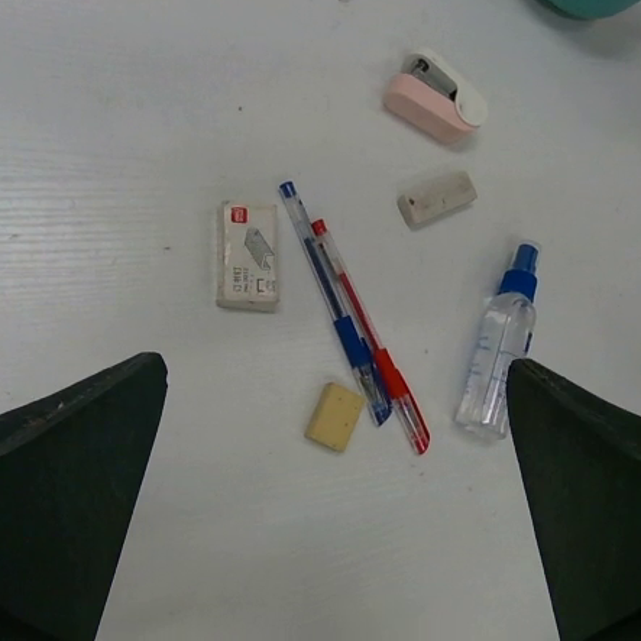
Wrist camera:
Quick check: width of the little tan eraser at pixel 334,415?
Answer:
2.5 centimeters
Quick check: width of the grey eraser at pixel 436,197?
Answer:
2.5 centimeters
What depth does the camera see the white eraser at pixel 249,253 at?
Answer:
29.8 centimeters
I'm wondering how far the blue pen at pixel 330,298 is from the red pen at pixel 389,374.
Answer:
5.6 centimeters
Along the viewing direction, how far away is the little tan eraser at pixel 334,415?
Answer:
30.8 centimeters
